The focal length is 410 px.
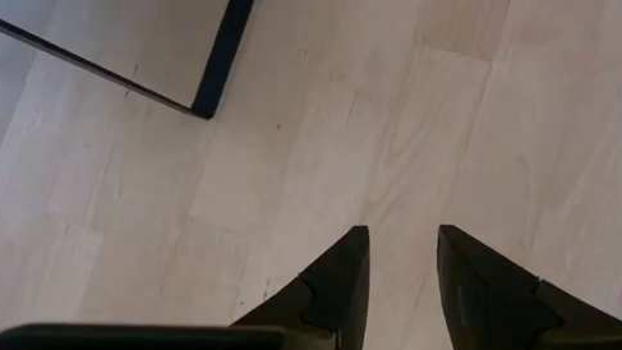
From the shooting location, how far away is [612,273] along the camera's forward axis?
0.195 meters

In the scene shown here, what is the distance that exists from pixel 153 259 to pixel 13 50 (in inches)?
6.92

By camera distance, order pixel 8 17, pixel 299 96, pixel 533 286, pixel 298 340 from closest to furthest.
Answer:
1. pixel 298 340
2. pixel 533 286
3. pixel 299 96
4. pixel 8 17

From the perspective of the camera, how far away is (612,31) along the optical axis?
208 mm

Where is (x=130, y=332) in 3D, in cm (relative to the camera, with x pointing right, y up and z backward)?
(-1.5, -1.3, -3.7)

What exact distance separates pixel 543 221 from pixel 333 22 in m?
0.163

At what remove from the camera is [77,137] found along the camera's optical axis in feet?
0.908

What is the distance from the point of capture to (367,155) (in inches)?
9.12

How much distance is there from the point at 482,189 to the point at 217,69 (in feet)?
0.561

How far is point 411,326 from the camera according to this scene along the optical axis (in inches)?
8.47

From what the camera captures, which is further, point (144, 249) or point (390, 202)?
point (144, 249)

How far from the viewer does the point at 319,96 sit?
242mm

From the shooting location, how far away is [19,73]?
0.960ft

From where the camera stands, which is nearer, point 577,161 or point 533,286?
point 533,286

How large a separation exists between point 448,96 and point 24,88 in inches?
10.76

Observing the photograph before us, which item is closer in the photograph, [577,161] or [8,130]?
[577,161]

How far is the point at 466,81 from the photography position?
0.223 metres

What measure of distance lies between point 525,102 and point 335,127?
10.6 cm

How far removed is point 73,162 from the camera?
275 mm

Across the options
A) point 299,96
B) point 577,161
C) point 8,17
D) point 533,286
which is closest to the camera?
point 533,286

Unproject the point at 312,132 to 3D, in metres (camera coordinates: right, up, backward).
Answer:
(0.001, 0.025, -0.241)

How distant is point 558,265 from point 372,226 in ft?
0.324

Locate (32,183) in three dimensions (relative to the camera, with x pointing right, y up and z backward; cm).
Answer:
(-17.7, -0.5, -28.0)
